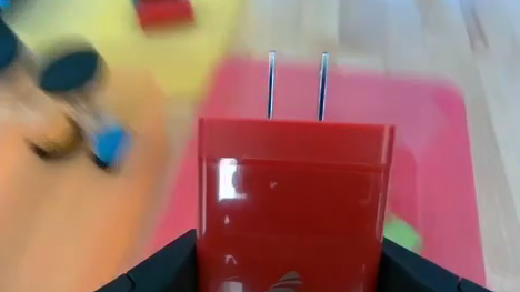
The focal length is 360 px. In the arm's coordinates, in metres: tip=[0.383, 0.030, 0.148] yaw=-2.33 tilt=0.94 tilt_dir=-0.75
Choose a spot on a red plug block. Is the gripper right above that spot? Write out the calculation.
Red plug block: at (289, 230)
Going straight down, the gripper lands at: (278, 246)
Offset right in the image ≈ 0.001 m
Offset up in the image ≈ -0.007 m (measured parallel to the ground, though from here the point appears above the landing spot)
Image right, in the arm's axes = (cos(yaw), sin(yaw)) = (cos(-2.33), sin(-2.33)) = (-0.688, -0.725)
Image up, in the arm's axes = (-sin(yaw), cos(yaw)) = (0.725, -0.688)
Move = offset right × image right + offset up × image up = 0.001 × (-0.688, -0.725) + (-0.007) × (0.725, -0.688) = (-0.006, 0.004) m
Goal = tip + move = (0.383, 0.030) + (-0.006, 0.004) = (0.377, 0.034) m
Length of the move = √((-0.006)² + 0.004²) = 0.007 m
Lined up (within 0.02 m)? 0.007 < 0.02, so yes
